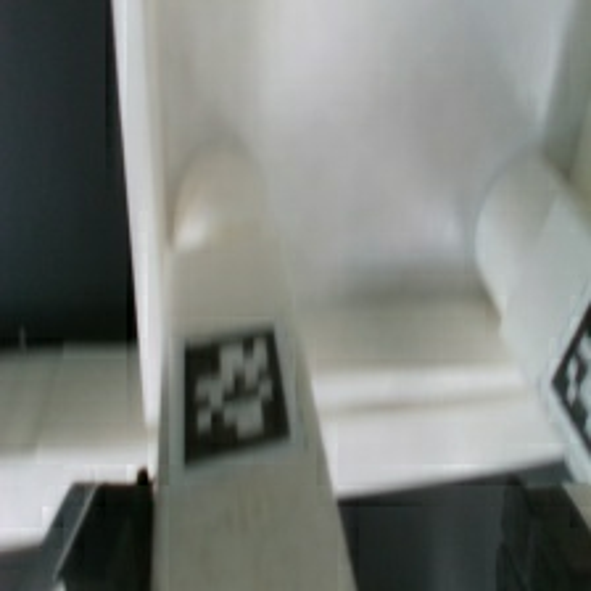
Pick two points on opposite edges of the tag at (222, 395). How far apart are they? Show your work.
True size ≈ 2.0 cm
Edge pixels: (183, 401), (279, 387)
Size in the image = √((279 − 183)² + (401 − 387)²) = 97 px
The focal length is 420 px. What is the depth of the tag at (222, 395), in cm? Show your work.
Distance from the camera = focal length × true size / size in the image = 420 × 2.0 / 97 = 8.7 cm
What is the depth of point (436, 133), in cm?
15.5
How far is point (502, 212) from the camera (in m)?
0.160
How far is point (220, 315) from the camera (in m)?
0.102
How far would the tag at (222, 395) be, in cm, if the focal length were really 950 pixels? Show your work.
Distance from the camera = focal length × true size / size in the image = 950 × 2.0 / 97 = 19.6 cm
